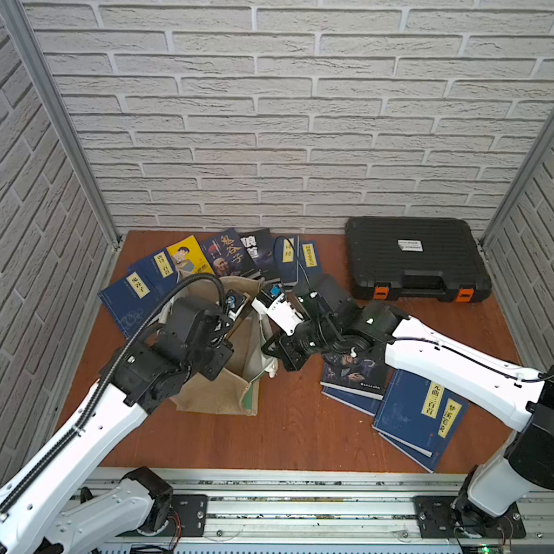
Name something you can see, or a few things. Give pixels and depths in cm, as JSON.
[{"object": "black plastic tool case", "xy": [406, 257], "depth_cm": 110.1}]
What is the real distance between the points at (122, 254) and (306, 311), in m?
0.801
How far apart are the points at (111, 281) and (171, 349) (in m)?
0.702
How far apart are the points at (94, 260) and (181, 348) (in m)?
0.779
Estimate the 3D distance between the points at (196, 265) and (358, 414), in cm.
58.9
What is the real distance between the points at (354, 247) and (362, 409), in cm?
45.5
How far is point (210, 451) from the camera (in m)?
0.837
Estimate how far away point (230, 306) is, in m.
0.627
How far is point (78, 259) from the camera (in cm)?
107.0
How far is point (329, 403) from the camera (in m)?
0.904
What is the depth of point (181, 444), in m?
0.841
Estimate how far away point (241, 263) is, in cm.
112.4
